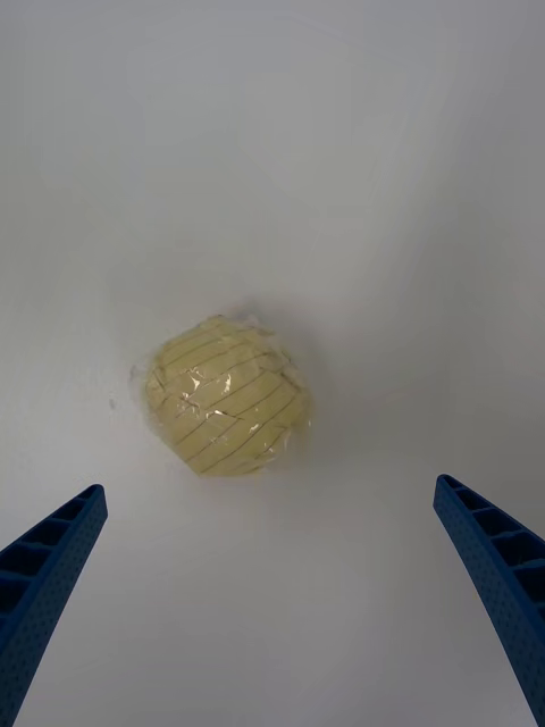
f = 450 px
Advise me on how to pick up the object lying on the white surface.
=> Center the jaws on either side of it and squeeze gently so it isn't crushed.
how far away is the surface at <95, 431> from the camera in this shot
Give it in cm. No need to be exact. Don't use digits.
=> twenty-two centimetres
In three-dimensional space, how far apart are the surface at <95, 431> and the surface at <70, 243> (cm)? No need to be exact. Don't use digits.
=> nine centimetres
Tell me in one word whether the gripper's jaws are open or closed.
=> Open
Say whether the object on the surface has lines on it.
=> Yes, dark thin lines.
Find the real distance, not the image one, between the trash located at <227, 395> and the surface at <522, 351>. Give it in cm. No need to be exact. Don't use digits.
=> sixteen centimetres
